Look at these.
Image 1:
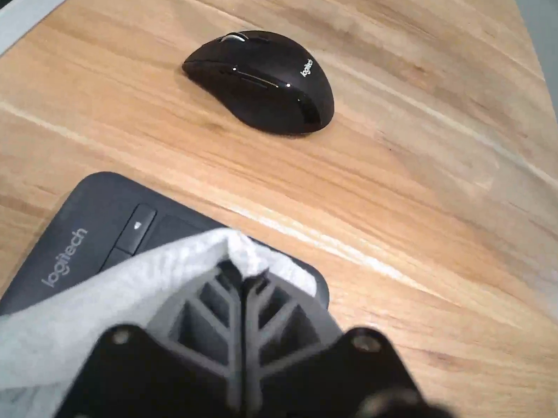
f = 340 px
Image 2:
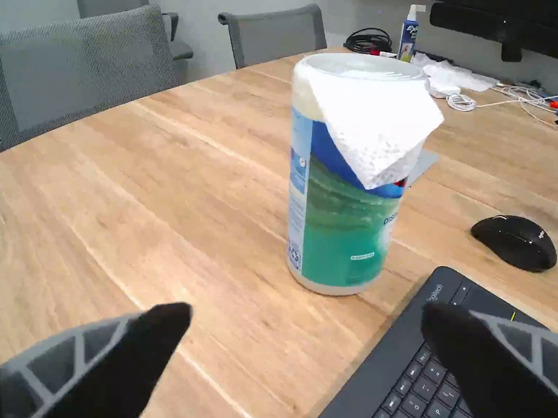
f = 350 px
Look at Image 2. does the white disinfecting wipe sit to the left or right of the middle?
right
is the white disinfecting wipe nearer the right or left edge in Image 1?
left
